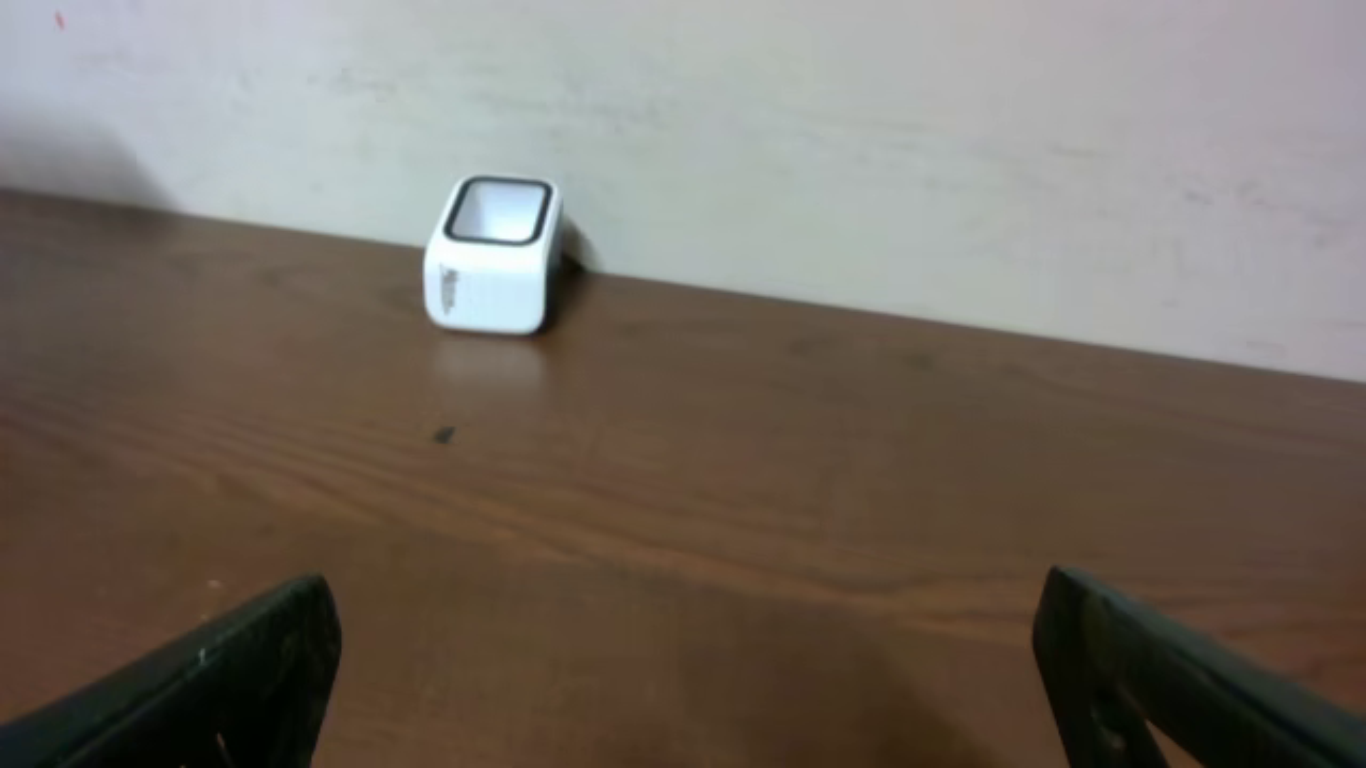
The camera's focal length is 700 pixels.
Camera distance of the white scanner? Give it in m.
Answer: 0.482 m
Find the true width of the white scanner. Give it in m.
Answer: 0.091 m
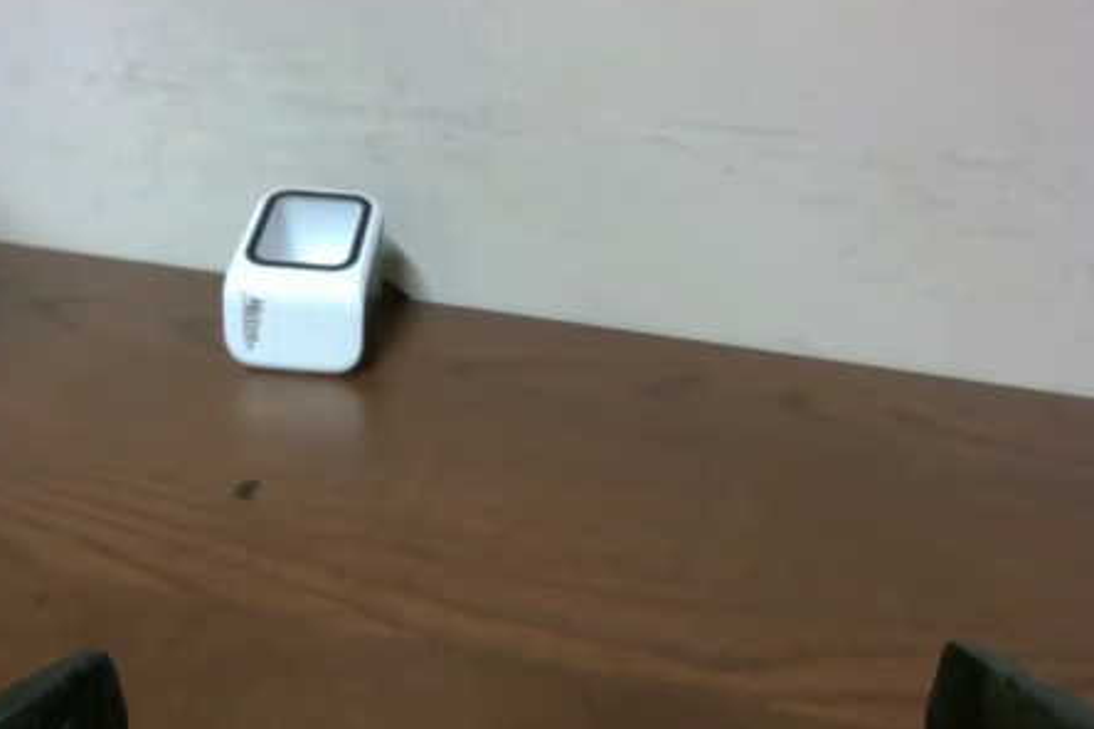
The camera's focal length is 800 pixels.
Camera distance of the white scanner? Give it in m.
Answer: 0.484 m
